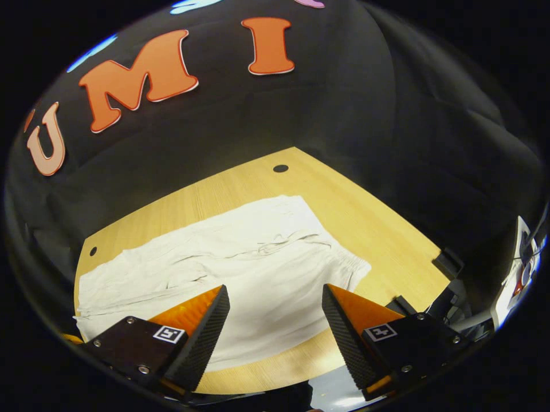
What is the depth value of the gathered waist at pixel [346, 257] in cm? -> roughly 31.8 cm
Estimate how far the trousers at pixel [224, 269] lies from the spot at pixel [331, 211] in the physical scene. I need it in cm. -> roughly 29.6 cm
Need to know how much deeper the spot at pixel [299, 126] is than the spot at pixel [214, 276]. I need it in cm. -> roughly 38.2 cm
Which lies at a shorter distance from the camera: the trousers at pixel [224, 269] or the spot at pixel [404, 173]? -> the trousers at pixel [224, 269]
